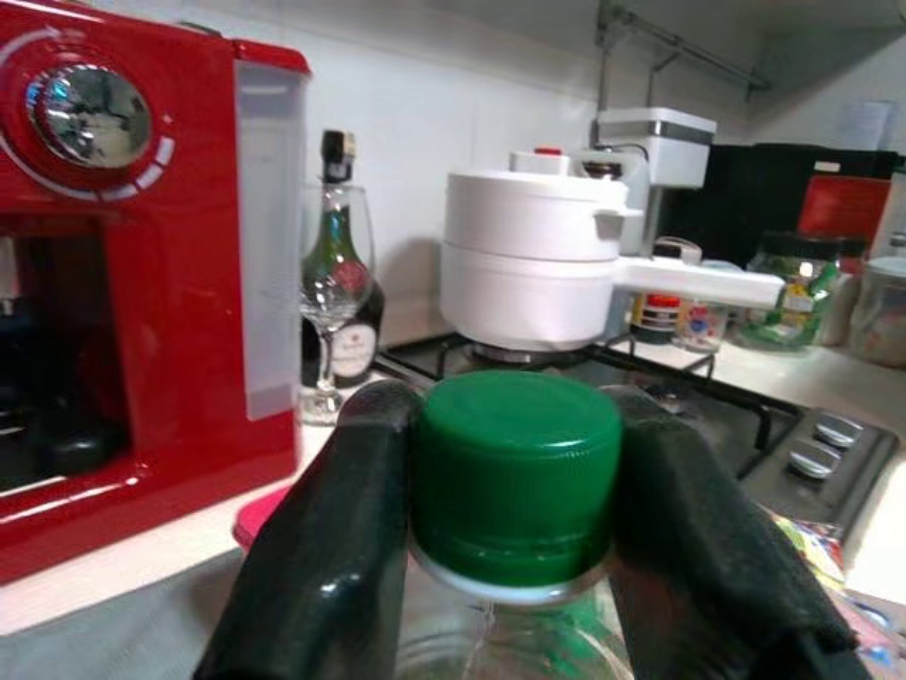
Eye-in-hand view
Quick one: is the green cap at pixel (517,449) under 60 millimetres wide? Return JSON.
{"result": true}

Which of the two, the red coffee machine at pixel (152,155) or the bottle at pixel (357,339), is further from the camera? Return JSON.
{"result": "bottle"}

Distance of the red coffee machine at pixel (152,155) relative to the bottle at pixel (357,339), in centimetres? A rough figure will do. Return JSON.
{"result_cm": 27}

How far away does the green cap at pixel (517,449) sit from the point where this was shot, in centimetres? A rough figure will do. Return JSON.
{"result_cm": 7}

